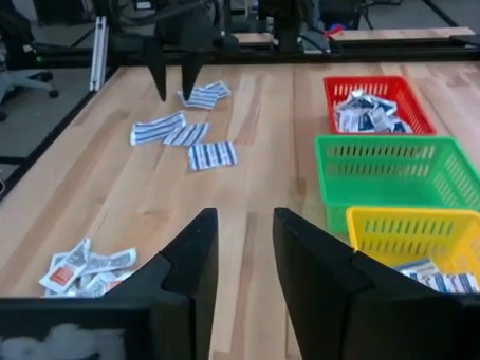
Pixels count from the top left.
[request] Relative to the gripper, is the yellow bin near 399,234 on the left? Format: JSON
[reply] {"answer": false}
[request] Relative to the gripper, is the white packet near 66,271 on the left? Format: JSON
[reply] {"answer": true}
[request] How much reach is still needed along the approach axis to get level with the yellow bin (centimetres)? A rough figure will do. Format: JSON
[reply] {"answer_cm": 18}
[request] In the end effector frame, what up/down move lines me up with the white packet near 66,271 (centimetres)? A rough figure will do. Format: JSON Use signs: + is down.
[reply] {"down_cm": 16}
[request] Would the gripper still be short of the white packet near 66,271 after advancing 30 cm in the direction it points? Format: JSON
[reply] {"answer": false}
